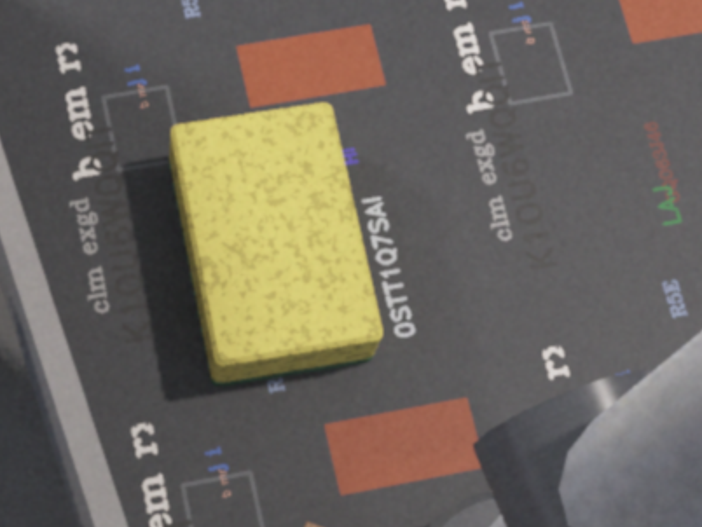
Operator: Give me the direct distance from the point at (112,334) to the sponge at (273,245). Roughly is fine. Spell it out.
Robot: eighty-two millimetres
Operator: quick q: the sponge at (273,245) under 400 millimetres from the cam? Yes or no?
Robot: no
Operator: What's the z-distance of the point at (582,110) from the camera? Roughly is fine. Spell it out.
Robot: nine hundred one millimetres
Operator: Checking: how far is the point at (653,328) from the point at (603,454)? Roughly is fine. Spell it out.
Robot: two hundred ninety-three millimetres
